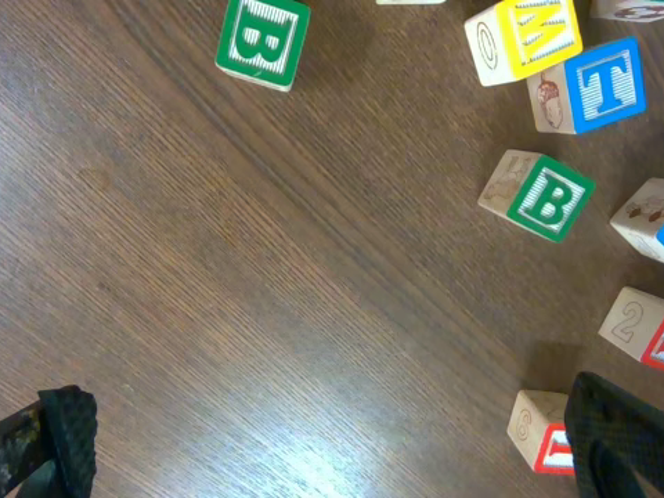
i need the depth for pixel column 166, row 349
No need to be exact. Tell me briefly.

Somewhere near 23 centimetres.

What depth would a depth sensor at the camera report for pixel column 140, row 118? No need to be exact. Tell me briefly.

20 centimetres from the camera.

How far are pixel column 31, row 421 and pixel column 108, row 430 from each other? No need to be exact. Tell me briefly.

Just about 2 centimetres.

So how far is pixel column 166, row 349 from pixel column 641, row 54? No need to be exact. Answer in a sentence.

They're about 27 centimetres apart.

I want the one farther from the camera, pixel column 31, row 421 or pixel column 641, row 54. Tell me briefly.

Pixel column 641, row 54.

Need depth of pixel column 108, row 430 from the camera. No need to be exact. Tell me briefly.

Looks like 9 centimetres.

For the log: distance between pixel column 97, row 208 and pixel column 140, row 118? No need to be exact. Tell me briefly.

Looks like 5 centimetres.

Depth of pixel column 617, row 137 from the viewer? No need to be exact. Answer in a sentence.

The depth is 22 centimetres.

